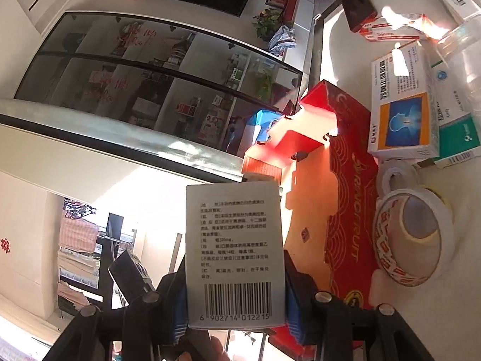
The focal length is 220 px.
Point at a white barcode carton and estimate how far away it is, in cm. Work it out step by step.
Location: (234, 267)
Edge pixels: (185, 258), (283, 254)
Apparent span = √((283 - 185)² + (258 - 254)²) = 98 px
Physical span ≈ 4.4 cm
Distance from the camera = focal length · physical span / apparent span = 220 · 4.4 / 98 = 9.9 cm
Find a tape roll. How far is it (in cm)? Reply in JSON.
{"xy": [390, 168], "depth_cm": 17.8}
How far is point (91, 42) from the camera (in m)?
1.07
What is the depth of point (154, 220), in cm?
100.4
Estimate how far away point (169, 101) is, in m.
1.30
